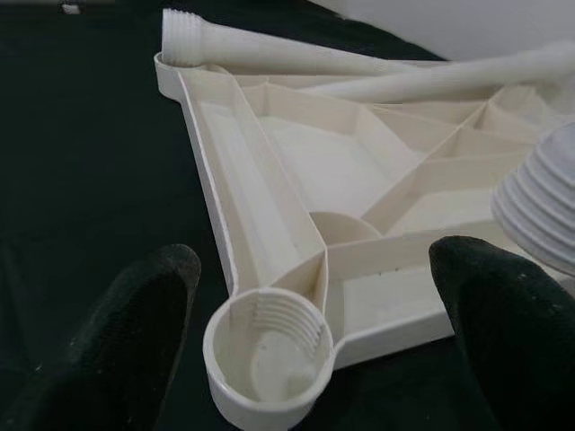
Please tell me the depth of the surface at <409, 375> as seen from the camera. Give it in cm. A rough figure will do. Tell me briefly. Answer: The surface at <409, 375> sits 19 centimeters from the camera.
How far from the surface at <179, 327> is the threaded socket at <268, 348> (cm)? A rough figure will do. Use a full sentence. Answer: The vector from the threaded socket at <268, 348> to the surface at <179, 327> has a length of 9 centimeters.
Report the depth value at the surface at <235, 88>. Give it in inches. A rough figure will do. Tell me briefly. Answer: The surface at <235, 88> is at a depth of 14 inches.
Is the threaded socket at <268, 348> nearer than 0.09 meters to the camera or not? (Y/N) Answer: N.
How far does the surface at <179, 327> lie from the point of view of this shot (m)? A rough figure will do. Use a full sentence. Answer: The range from the camera to the surface at <179, 327> is 0.09 meters.
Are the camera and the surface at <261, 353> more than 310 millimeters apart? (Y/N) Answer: N.
